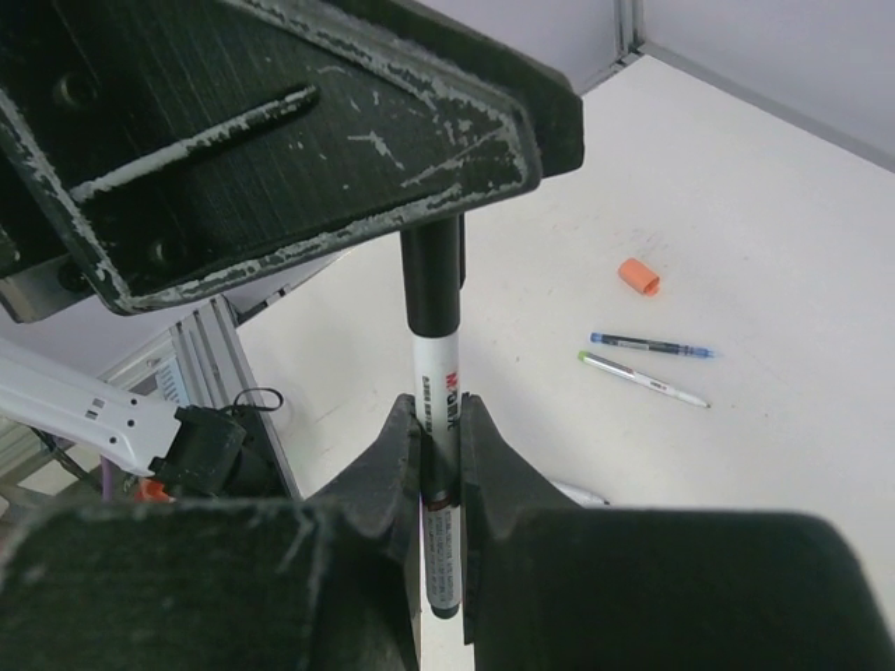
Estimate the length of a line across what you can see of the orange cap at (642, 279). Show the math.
True size ~ 4.6 cm
Opposite edges: (622, 263), (657, 291)
Size in pixels = sqrt((657 - 622)**2 + (291 - 263)**2) = 45 px
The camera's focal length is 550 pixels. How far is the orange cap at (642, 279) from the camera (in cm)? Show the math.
Distance = focal length * true size / size in pixels = 550 * 4.6 / 45 = 56.2 cm
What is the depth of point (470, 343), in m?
0.61
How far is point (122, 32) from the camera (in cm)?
8.7
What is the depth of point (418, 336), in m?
0.11
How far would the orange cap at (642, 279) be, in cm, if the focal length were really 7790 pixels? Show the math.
Distance = focal length * true size / size in pixels = 7790 * 4.6 / 45 = 796.3 cm
